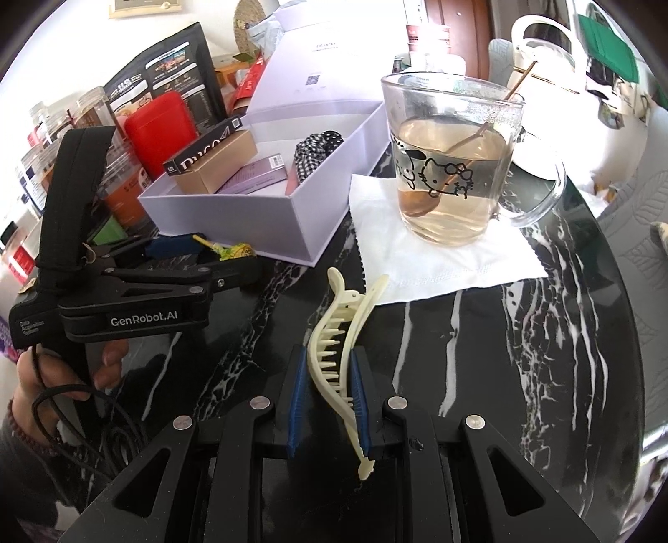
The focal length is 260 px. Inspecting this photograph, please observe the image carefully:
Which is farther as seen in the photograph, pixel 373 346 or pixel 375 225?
pixel 375 225

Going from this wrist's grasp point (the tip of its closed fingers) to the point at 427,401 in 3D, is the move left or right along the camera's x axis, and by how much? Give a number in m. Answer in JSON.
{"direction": "right", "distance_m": 0.049}

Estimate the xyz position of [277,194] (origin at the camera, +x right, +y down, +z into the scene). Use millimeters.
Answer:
(-51, -92, 245)

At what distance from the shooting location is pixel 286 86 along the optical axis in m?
0.29

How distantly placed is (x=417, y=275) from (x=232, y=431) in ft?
0.45

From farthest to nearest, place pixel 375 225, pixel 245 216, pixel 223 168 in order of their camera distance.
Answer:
1. pixel 223 168
2. pixel 375 225
3. pixel 245 216

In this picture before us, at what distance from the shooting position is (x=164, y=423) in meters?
0.13

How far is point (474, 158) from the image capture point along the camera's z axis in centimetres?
10.4

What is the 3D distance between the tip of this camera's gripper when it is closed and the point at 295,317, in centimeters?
4.0

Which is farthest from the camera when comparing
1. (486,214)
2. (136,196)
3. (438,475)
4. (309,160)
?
(136,196)

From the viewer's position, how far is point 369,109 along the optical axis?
0.851ft

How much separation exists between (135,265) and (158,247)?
0.03m

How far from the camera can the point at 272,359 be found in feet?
0.47

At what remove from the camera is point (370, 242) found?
7.13 inches

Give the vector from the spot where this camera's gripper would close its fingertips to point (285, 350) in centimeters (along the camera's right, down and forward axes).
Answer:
(-2.6, 0.2, 1.7)

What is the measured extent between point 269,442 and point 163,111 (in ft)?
1.29

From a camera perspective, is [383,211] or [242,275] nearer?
[242,275]

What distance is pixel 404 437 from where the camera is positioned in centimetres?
6.0

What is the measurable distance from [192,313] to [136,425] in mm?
117

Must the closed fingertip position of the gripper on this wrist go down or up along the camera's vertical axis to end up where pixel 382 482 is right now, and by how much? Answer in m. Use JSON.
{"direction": "down", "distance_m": 0.057}

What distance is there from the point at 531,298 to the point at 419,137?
12.3cm

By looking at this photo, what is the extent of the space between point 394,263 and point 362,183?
0.279 ft

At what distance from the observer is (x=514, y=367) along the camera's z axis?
110 millimetres

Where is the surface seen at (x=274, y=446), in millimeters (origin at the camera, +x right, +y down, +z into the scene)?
(-16, 47, 62)

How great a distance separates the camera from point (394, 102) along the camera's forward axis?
0.11 m

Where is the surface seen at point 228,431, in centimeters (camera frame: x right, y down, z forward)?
(-2.8, 4.1, 6.0)
